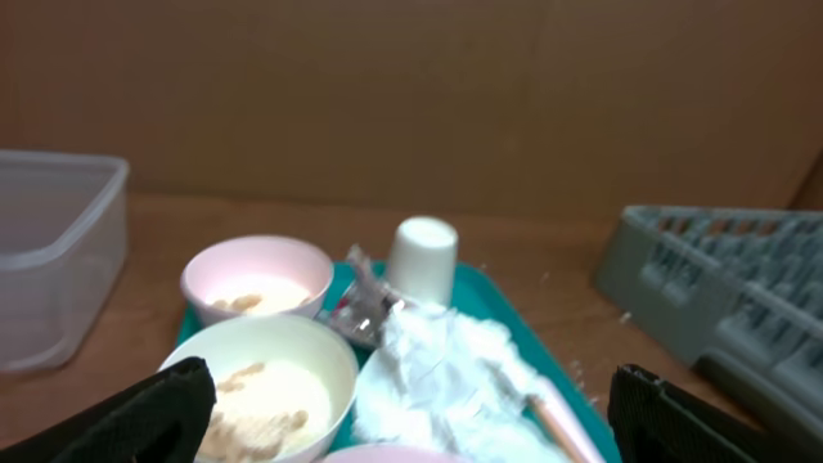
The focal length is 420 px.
(1) What's the depth of the teal tray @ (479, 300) in this frame (centimeters)? Roughly is fine. Answer in a sentence.
Solution: The depth of the teal tray is 45 cm.
(2) State the lateral offset of the teal tray with respect to the gripper tips. Answer in centimeters. Roughly is fine. Answer in a sentence.
Solution: The lateral shift required before the jaws line up with the teal tray is 7 cm to the right.
